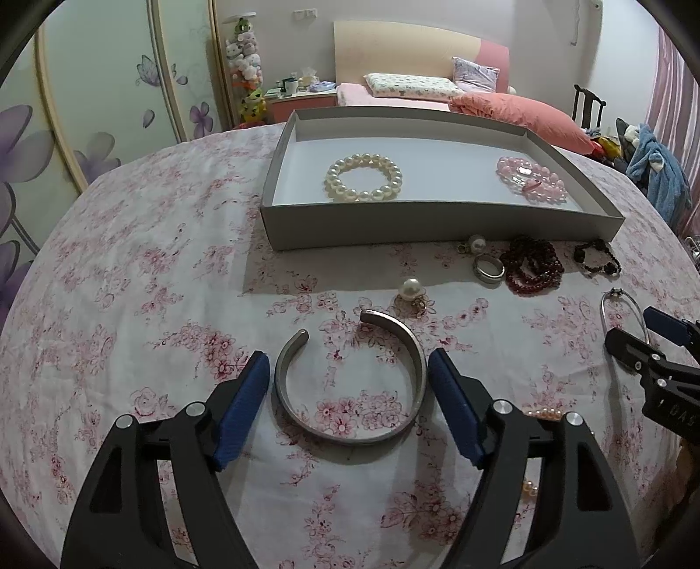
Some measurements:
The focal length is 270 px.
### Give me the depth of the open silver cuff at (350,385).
The open silver cuff at (350,385) sits 11.6 centimeters from the camera.

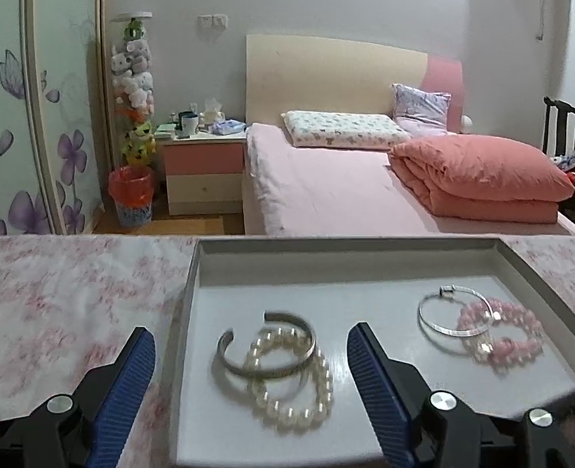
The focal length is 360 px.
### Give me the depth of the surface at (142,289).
The surface at (142,289) sits 29.5 centimeters from the camera.

